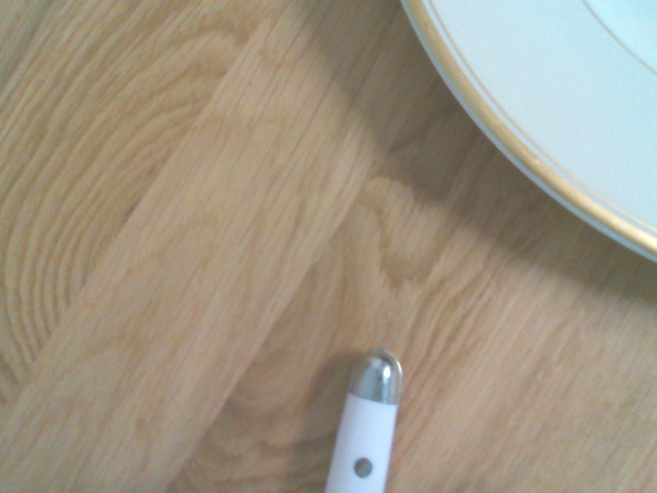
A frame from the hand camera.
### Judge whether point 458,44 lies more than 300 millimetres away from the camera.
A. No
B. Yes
A

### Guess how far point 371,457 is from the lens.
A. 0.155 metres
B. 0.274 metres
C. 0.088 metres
A

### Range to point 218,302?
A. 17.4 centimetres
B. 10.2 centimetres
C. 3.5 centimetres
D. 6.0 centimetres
A

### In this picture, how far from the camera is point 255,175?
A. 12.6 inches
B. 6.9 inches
B

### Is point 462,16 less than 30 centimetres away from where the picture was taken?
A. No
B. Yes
B

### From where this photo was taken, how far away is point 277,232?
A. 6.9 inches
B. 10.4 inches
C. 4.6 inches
A

